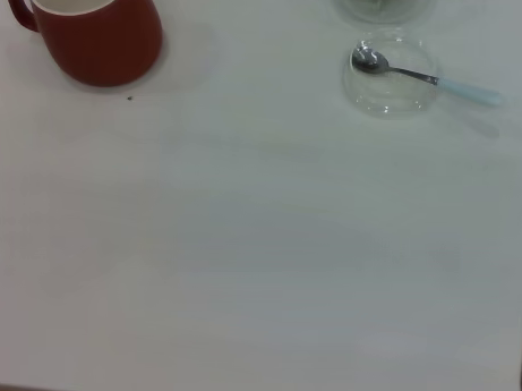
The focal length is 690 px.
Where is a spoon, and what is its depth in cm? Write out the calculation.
Location: (368, 61)
Edge pixels: (352, 53), (495, 106)
Apparent size = √((495 − 352)² + (106 − 53)²) = 153 px
True size ≈ 13.1 cm
Distance = focal length × true size ÷ apparent size = 690 × 13.1 ÷ 153 = 59.1 cm
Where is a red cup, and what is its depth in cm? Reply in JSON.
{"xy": [94, 14], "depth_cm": 51.5}
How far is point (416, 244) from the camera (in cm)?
50.8
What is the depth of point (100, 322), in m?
0.48
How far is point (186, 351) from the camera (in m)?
0.47
